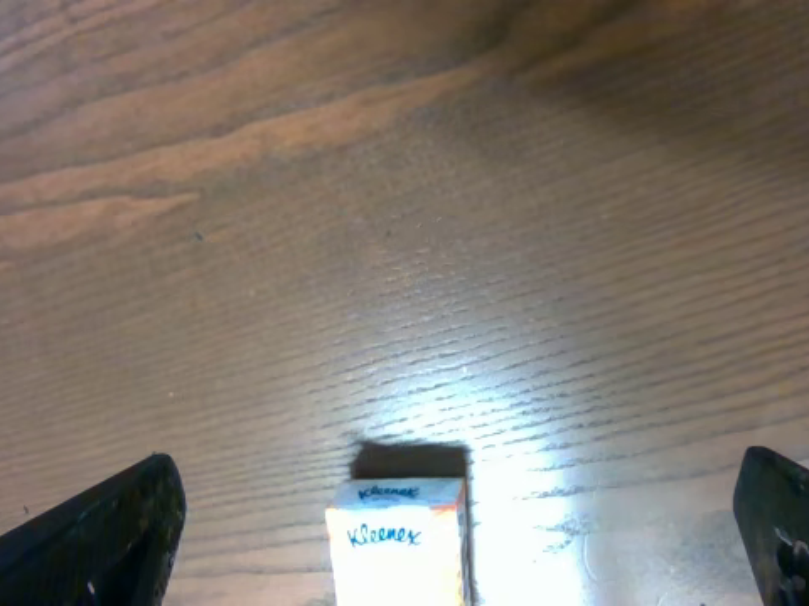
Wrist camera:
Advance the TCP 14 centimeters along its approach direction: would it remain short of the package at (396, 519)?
no

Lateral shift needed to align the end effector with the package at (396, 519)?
2.1 centimeters left

